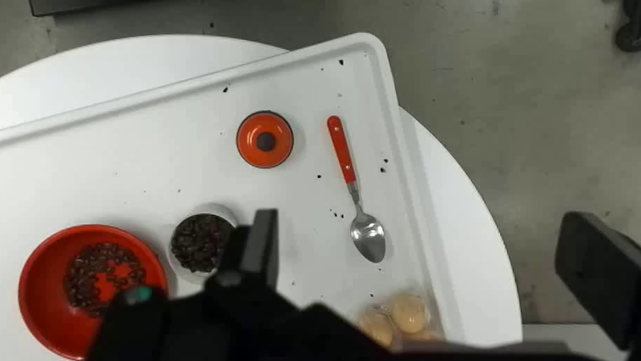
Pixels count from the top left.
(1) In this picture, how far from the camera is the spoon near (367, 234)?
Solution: 66.3cm
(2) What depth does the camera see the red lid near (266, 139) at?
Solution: 60.6cm
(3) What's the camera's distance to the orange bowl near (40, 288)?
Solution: 60.3cm
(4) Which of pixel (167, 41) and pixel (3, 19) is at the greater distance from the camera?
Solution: pixel (3, 19)
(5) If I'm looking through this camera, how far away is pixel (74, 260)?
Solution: 62.0cm
